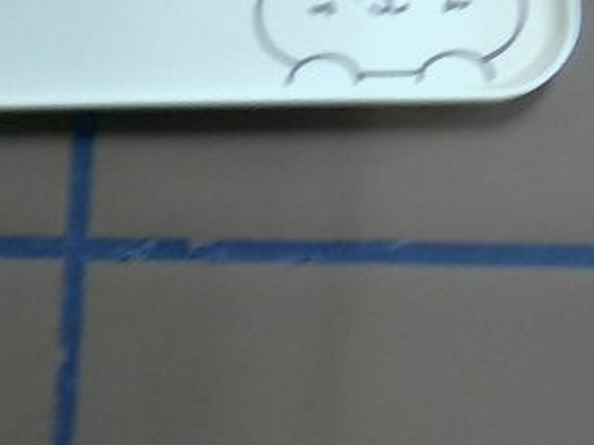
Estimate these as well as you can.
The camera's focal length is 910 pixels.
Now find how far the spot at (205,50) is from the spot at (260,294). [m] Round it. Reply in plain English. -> Looks like 0.11 m.
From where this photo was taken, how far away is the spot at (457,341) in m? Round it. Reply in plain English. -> The camera is 0.37 m from the spot at (457,341).
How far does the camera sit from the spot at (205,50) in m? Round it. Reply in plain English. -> The spot at (205,50) sits about 0.39 m away.
